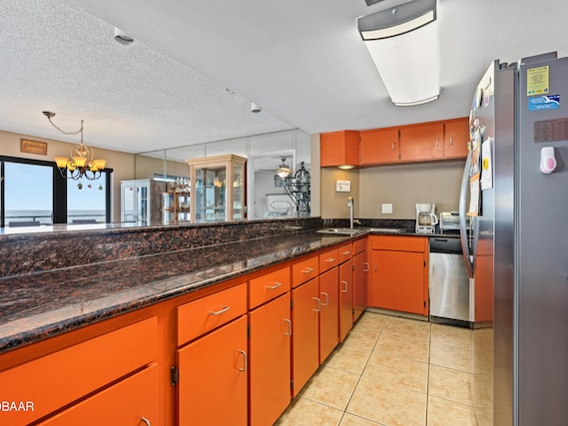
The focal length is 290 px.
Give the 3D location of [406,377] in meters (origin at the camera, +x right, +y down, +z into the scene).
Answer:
(0.85, 1.14, 2.06)

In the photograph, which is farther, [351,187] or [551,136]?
[351,187]

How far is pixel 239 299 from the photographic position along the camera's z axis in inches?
47.6

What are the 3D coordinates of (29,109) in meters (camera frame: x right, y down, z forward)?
(-3.10, -1.26, 3.43)

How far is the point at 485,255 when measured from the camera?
136 cm

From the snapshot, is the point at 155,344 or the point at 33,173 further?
the point at 33,173

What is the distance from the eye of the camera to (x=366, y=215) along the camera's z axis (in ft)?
13.0

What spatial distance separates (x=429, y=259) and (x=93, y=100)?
13.1ft

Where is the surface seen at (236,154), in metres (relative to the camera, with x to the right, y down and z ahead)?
(-0.84, -1.03, 5.07)

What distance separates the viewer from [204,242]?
73.9 inches

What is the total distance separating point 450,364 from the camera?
224cm

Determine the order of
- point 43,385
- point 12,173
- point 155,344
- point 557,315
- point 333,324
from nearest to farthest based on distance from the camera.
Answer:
point 43,385 < point 155,344 < point 557,315 < point 333,324 < point 12,173

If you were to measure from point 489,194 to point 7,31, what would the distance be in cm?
307

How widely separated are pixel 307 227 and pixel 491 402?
224cm

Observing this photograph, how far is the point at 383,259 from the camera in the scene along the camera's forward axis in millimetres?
3213

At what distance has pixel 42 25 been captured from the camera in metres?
1.87

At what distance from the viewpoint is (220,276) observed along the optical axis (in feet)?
3.49

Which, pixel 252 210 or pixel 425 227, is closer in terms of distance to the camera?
pixel 425 227

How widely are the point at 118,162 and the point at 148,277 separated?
230 inches

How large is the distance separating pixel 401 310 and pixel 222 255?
238 centimetres

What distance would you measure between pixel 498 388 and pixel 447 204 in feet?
8.60

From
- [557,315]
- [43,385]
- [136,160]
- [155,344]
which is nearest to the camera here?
[43,385]

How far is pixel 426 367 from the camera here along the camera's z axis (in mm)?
2201
